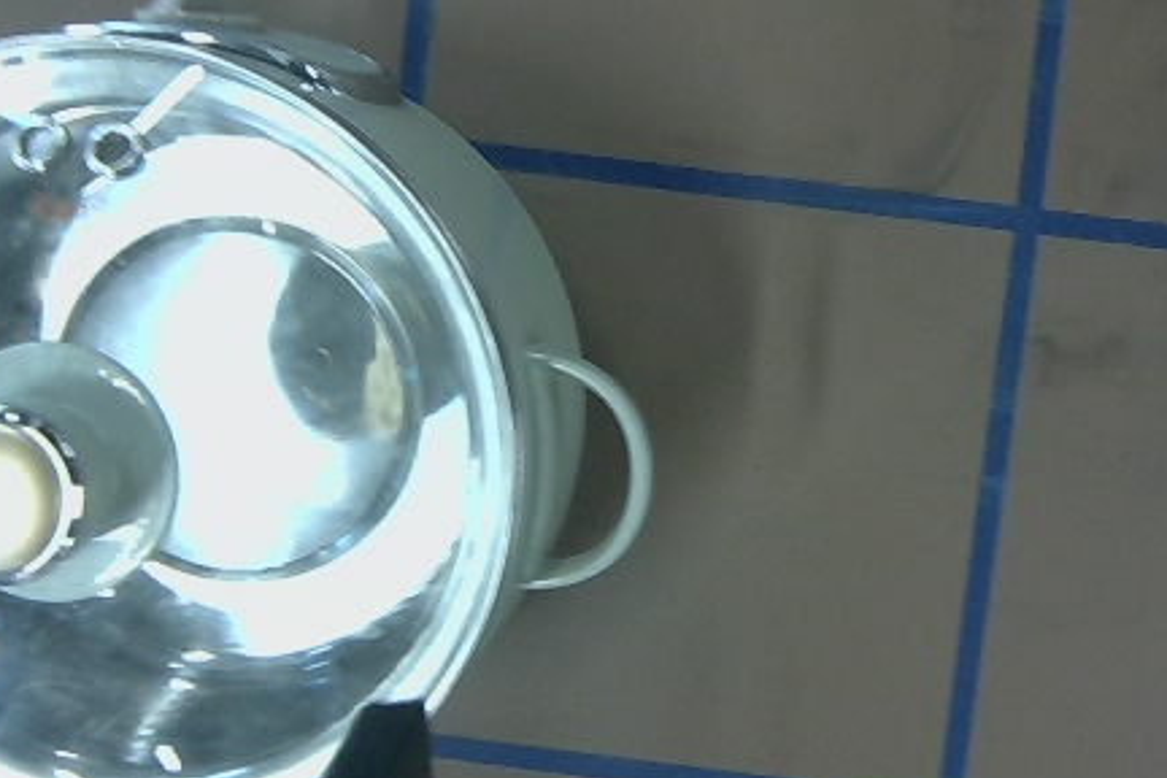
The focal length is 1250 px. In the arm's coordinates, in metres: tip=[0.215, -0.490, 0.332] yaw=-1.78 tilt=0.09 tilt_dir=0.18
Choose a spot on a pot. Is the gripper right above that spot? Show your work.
Pot: pixel (217, 379)
Spot straight below the gripper: (769, 396)
Offset right in the image ≈ -0.194 m
Offset up in the image ≈ 0.015 m
Image right, in the arm's axes = (cos(yaw), sin(yaw)) = (cos(-1.78), sin(-1.78)) = (-0.208, -0.978)
Image up, in the arm's axes = (-sin(yaw), cos(yaw)) = (0.978, -0.208)
Move = offset right × image right + offset up × image up = -0.194 × (-0.208, -0.978) + 0.015 × (0.978, -0.208) = (0.055, 0.187) m
Goal = tip + move = (0.215, -0.490) + (0.055, 0.187) = (0.270, -0.303) m
Distance to move = √(0.055² + 0.187²) = 0.195 m
Lined up (within 0.02 m)? 0.195 ≥ 0.02, so no
